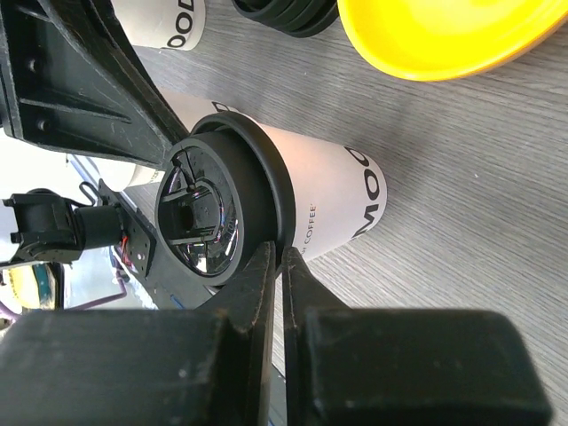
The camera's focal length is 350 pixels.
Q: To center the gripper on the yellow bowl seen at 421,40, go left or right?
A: I'd say right.
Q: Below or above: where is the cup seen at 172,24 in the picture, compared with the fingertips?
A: In the picture, the cup seen at 172,24 is above the fingertips.
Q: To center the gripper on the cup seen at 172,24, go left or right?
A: I'd say left.
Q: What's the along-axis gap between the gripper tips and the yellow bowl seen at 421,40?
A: The yellow bowl seen at 421,40: 9 centimetres.
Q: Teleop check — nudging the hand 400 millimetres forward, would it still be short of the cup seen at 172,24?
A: No.
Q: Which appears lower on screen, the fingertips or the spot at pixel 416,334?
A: The spot at pixel 416,334 is lower in the picture.
